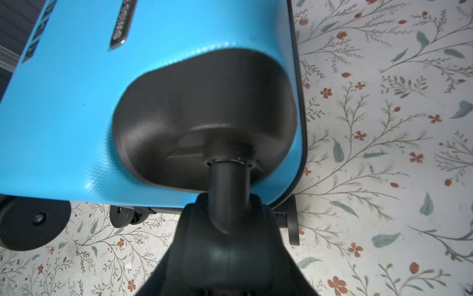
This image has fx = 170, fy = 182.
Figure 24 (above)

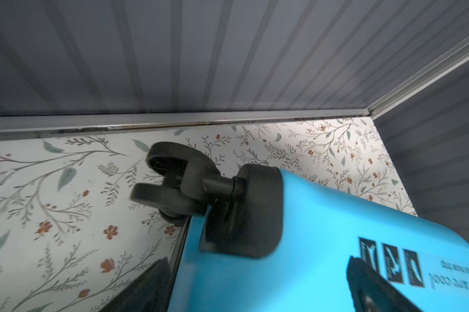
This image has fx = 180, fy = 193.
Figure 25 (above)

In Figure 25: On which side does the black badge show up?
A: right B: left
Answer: A: right
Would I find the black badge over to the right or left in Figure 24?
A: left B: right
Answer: A: left
